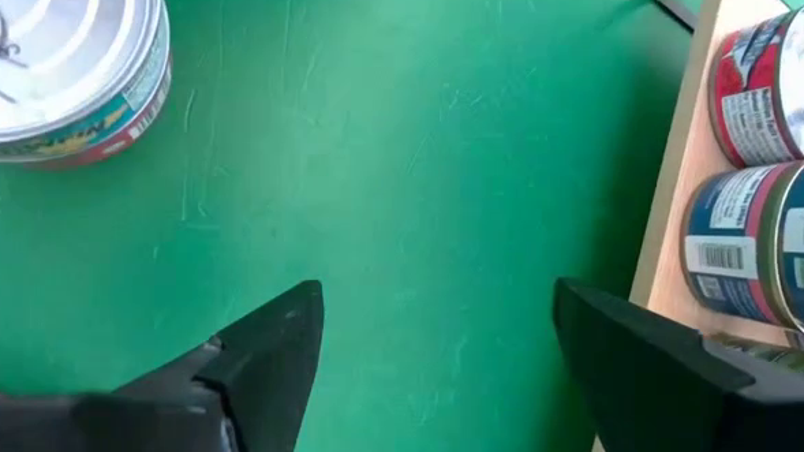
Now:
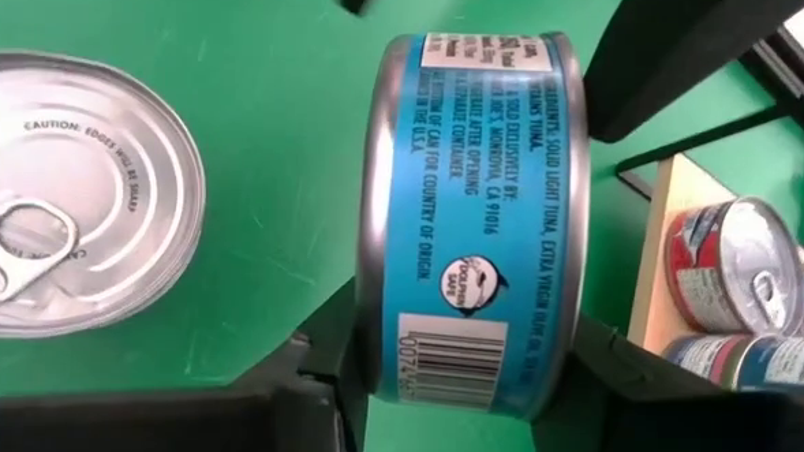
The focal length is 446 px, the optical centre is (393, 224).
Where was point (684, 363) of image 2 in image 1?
[722, 198]
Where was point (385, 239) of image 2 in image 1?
moved
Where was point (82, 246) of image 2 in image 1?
[13, 39]
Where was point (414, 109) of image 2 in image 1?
out of view
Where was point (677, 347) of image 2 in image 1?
[715, 180]
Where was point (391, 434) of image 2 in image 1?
[407, 280]
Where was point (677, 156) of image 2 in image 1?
out of view
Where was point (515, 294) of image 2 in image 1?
moved
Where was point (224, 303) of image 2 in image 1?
[214, 145]
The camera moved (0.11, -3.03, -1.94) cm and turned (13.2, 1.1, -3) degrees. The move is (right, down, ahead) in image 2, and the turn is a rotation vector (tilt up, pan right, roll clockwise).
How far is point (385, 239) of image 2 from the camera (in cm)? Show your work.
In image 1: it moved, so can't triangulate
Estimated depth ≈ 6.9 cm
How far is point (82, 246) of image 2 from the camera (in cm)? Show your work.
In image 1: (13, 39)
Lens distortion: small
Corrected for the turn = (13, 39) rotated by (-13.2, -1.1, 3) degrees = (32, 131)
Shift in y = 131 - 246 = -115 px
Pixels from centre = 131 - 224 = -93 px
Depth = (focal length × move down - pixels from centre × move ahead) / shift = (446 × (-3.03) - (-93) × (-1.94)) / (-115) = (-1351.38 - 180.42) / (-115) = -1531.8 / (-115) = 13.3 cm
